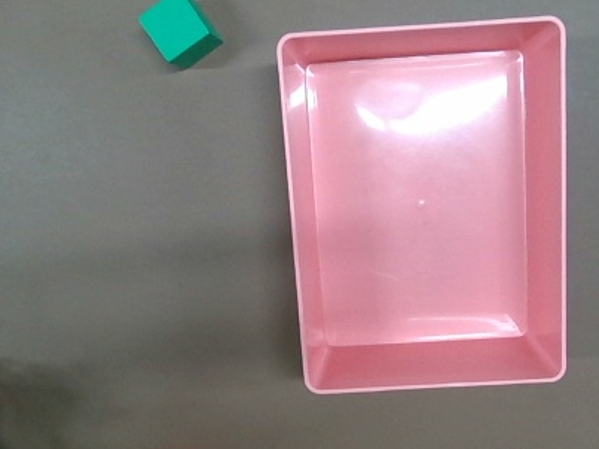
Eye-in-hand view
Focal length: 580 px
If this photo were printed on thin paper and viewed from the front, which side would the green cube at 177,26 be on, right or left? Left
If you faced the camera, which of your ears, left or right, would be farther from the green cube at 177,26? Left
